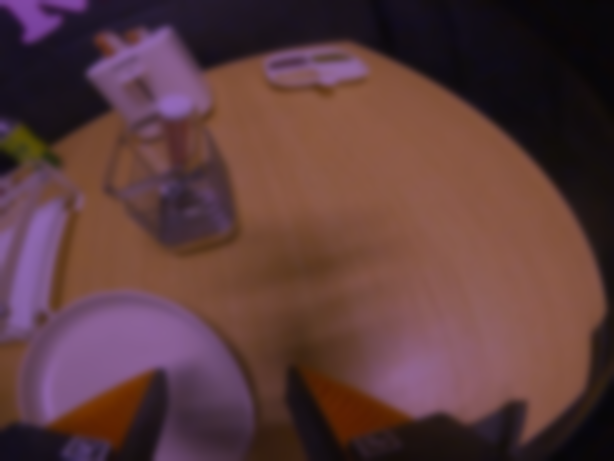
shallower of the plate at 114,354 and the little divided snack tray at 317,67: plate
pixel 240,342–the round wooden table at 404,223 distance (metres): 0.166
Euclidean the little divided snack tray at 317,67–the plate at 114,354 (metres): 0.491
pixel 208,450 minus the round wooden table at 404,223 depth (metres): -0.102
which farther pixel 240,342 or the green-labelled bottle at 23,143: green-labelled bottle at 23,143
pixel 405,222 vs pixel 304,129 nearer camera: pixel 405,222
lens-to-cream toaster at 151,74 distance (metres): 0.259
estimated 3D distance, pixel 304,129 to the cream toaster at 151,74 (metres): 0.198
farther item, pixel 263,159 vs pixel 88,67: pixel 88,67
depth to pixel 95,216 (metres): 0.283
